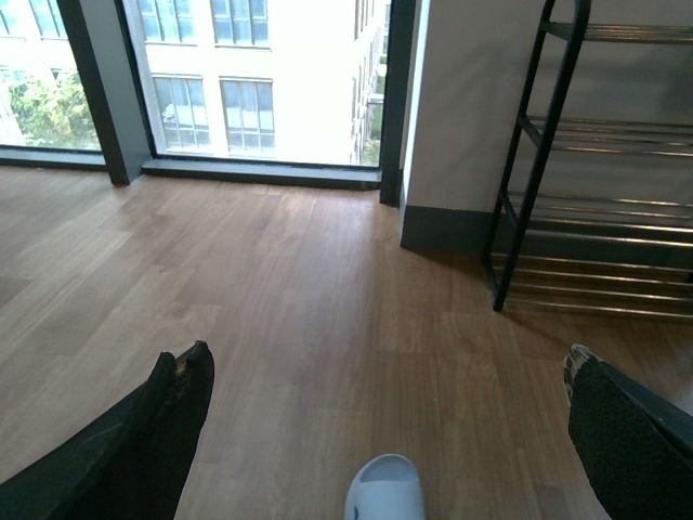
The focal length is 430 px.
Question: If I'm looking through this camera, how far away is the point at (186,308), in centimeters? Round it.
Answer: 87 centimeters

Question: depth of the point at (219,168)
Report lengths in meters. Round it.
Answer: 1.47 meters

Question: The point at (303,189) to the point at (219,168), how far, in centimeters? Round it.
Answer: 33 centimeters

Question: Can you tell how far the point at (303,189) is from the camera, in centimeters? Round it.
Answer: 137 centimeters

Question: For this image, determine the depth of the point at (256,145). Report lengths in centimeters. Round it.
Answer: 156 centimeters

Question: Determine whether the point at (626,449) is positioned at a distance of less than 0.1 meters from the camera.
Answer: yes

